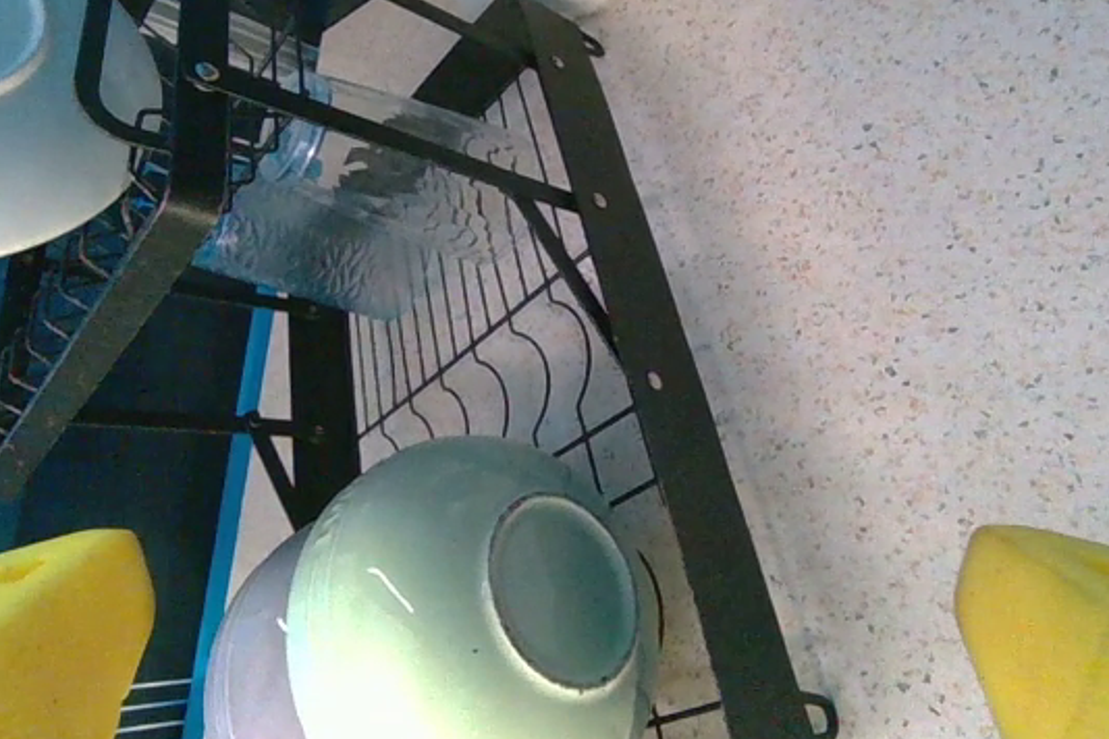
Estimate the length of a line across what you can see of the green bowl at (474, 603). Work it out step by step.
True size: about 13.2 cm
Opposite edges: (289, 596), (642, 596)
Apparent size = 642 - 289 = 353 px
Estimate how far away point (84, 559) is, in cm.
8.2
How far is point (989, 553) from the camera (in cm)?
8.7
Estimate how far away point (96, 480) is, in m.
0.74
